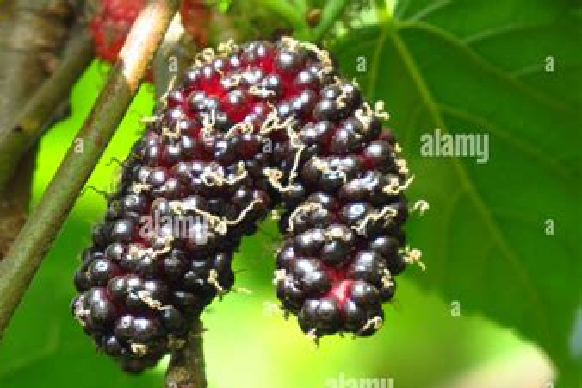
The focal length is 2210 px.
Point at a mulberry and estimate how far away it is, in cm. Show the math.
Location: (231, 187)
Endpoints: (76, 314), (379, 114)
Span in the image = sqrt((379 - 76)^2 + (314 - 114)^2) = 363 px
Actual span: about 3.4 cm
Depth = focal length * actual span / span in the image = 2210 * 3.4 / 363 = 20.7 cm
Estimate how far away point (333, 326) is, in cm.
20.5
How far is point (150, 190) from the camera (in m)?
0.209
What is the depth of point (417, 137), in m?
0.265
